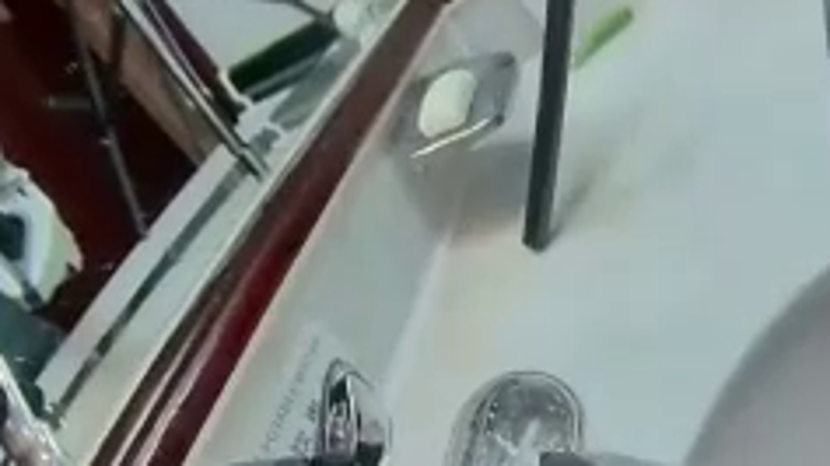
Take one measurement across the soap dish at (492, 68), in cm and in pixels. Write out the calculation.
Physical size ≈ 8.5 cm
Edges: (393, 124), (517, 86)
Size in pixels = sqrt((517 - 393)^2 + (124 - 86)^2) = 130 px
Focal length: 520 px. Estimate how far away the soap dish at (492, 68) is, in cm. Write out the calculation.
Distance = focal length * physical size / size in pixels = 520 * 8.5 / 130 = 34.0 cm
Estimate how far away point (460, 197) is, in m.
0.407
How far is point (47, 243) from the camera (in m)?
0.382
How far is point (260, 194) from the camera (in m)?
0.263
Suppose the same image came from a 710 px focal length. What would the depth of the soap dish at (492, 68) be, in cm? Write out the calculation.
Distance = focal length * physical size / size in pixels = 710 * 8.5 / 130 = 46.4 cm
